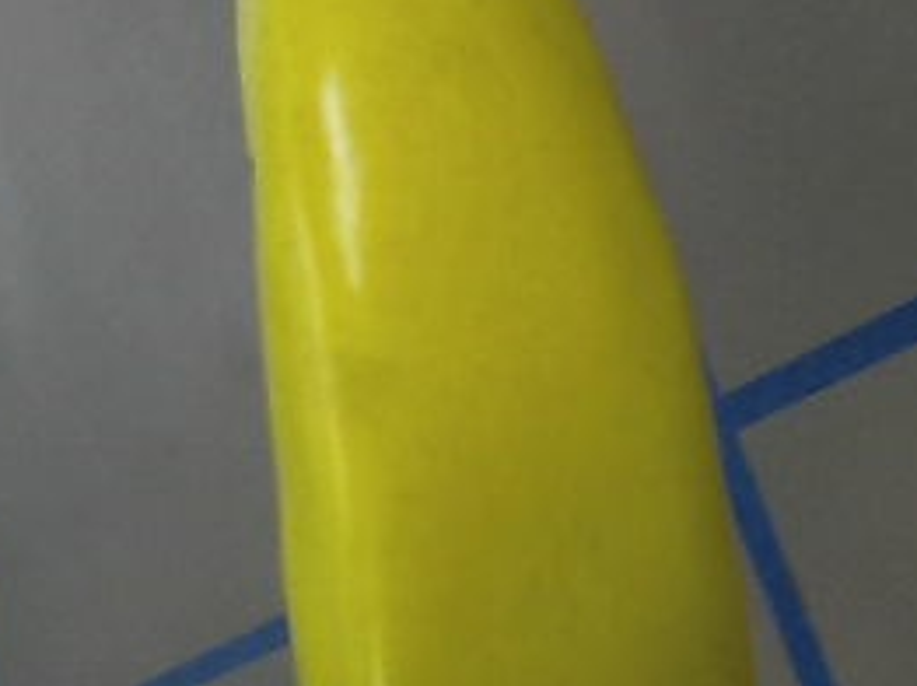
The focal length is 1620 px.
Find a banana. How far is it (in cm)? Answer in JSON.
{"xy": [498, 540], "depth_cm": 11.3}
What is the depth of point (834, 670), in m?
0.395
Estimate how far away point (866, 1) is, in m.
0.400
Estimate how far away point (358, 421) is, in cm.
11.7
